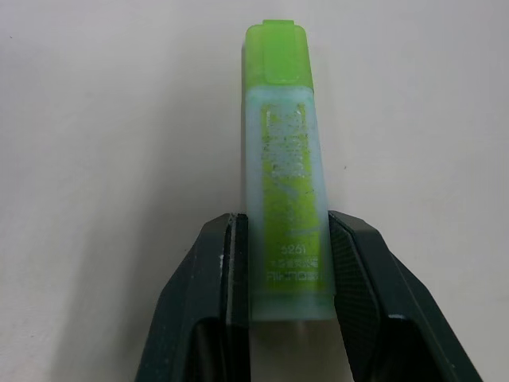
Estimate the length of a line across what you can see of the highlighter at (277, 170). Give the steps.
Real size ~ 2.2 cm
Edge pixels: (245, 172), (321, 168)
Size in the image = sqrt((321 - 245)**2 + (172 - 168)**2) = 76 px
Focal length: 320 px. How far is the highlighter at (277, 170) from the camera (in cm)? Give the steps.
Distance = focal length * real size / size in the image = 320 * 2.2 / 76 = 9.3 cm
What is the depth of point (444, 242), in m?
0.106
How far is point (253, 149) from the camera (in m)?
0.094
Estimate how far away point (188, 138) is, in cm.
11.7
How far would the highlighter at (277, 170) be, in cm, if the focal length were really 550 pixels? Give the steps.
Distance = focal length * real size / size in the image = 550 * 2.2 / 76 = 15.9 cm
